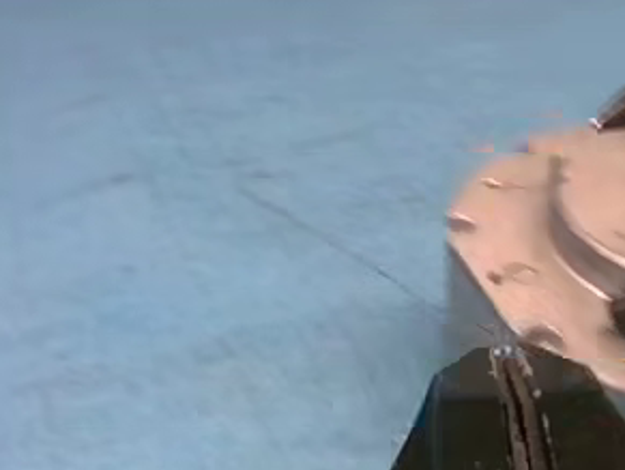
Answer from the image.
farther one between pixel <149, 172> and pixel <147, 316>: Pixel <149, 172>
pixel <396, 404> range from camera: 0.175 m
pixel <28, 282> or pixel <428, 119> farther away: Pixel <428, 119>
